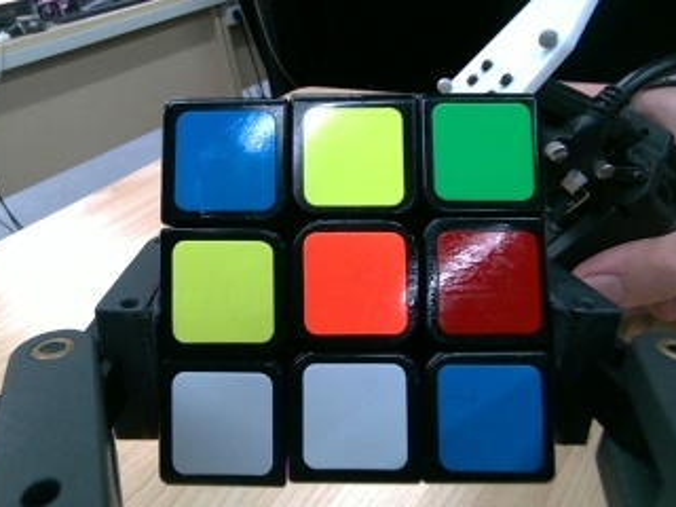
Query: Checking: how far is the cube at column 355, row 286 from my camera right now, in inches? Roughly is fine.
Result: Around 3 inches.
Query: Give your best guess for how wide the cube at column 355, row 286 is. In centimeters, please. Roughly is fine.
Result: Close to 6 centimeters.
